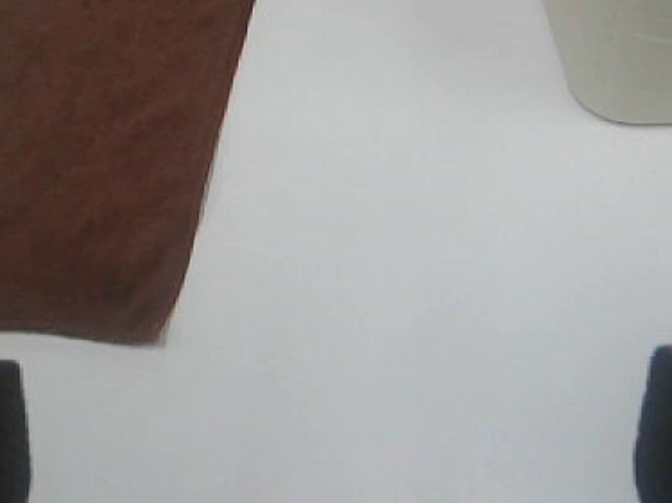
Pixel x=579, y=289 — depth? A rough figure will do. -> 43 cm
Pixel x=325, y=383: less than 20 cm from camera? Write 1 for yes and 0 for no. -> 0
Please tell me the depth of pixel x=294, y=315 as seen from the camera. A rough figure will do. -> 42 cm
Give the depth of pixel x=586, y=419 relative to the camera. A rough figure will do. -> 39 cm
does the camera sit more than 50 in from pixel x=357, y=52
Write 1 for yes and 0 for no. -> 0
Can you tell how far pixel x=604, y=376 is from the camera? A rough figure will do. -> 41 cm
